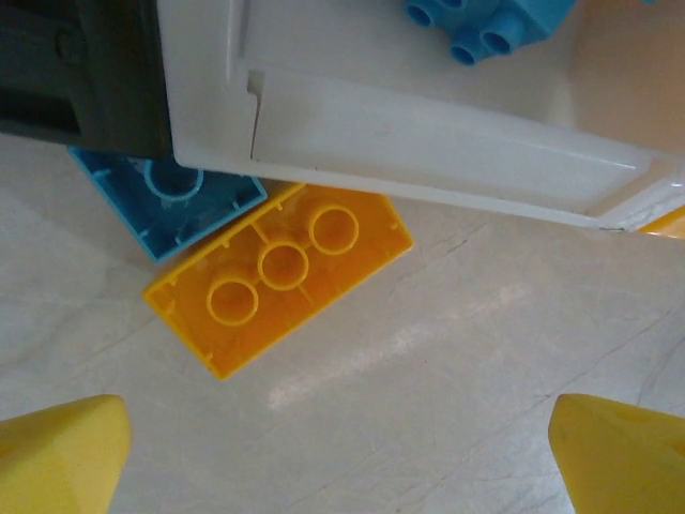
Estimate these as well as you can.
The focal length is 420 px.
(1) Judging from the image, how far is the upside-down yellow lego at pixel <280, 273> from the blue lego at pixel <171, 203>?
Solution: 1.3 in
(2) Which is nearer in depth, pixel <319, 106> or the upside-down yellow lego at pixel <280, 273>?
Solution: Pixel <319, 106>
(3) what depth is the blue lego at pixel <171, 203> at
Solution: 3.9 in
